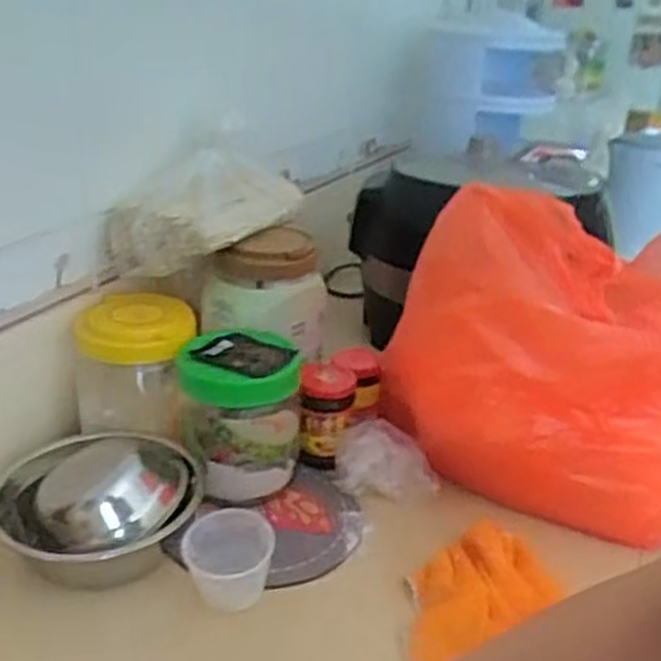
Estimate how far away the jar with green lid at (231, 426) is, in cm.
81.1
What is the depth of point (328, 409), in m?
0.841
